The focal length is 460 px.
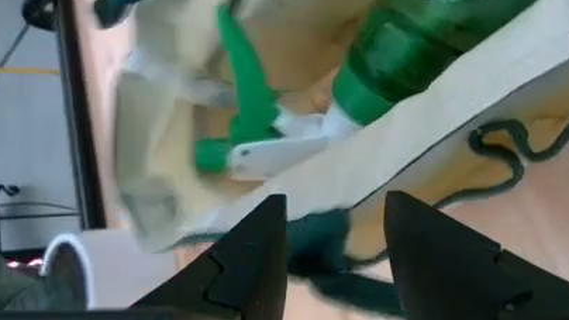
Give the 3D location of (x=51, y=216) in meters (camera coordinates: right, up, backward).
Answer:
(-1.266, -0.303, -2.509)

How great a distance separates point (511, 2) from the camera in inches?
5.04

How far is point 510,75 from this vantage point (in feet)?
0.339

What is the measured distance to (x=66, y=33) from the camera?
53.6 centimetres

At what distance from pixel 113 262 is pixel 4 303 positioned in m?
0.071

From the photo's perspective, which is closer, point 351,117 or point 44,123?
point 351,117

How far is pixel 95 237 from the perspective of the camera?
1.172 ft

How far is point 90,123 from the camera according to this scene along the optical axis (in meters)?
0.501

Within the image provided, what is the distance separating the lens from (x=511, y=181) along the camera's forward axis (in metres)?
0.212

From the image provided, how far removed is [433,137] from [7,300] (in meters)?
0.303

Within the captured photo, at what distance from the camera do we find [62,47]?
53.4 cm

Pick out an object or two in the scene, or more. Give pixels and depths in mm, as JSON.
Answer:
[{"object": "green spray bottle", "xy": [427, 26], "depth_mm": 140}]

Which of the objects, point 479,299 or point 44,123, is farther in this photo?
point 44,123

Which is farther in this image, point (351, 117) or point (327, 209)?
point (351, 117)

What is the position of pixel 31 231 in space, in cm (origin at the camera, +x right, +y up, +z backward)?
(-144.7, -40.9, -264.8)

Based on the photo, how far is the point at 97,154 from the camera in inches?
19.19

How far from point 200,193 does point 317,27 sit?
87mm

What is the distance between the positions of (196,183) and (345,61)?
74 mm
